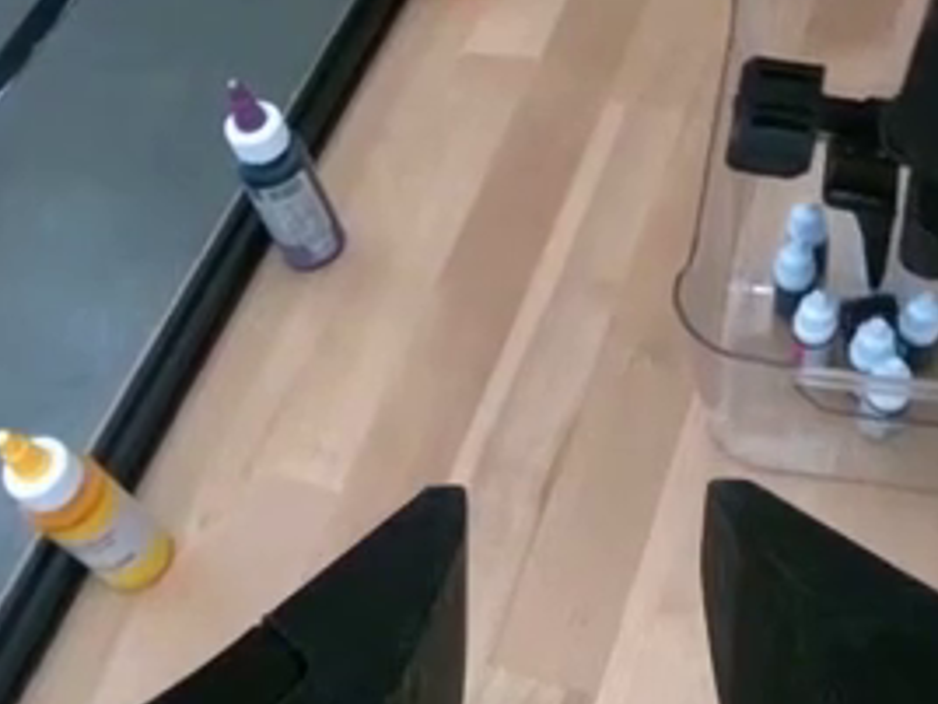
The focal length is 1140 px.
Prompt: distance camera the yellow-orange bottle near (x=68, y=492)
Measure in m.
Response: 0.447 metres from the camera.

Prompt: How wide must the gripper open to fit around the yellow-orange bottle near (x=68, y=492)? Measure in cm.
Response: It measures about 3.4 centimetres.

